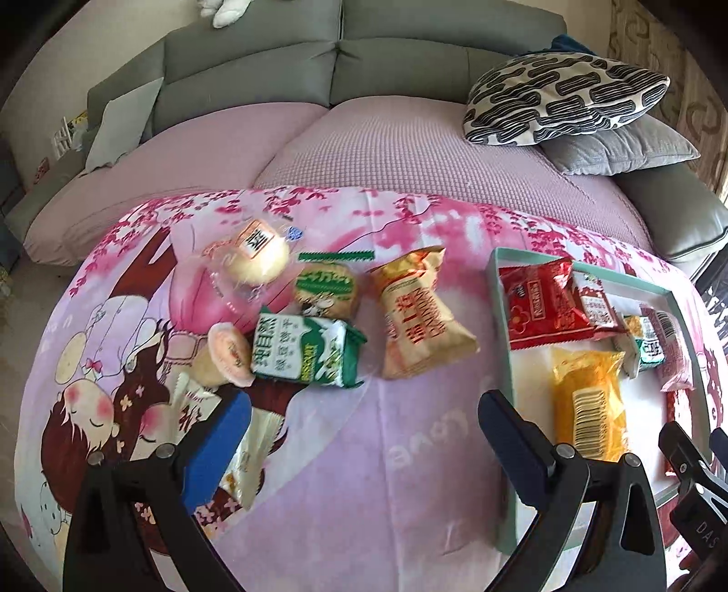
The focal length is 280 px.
After a horizontal flip of the picture, which one should I tell a viewer is the rightmost, the green biscuit packet near (294, 348) or the yellow bread packet near (426, 338)?
1) the yellow bread packet
2) the green biscuit packet
Answer: 2
Knock the yellow bread packet near (426, 338) into the green biscuit packet near (294, 348): which way does the green biscuit packet near (294, 348) go on camera, right or left?
1) right
2) left
Answer: 2
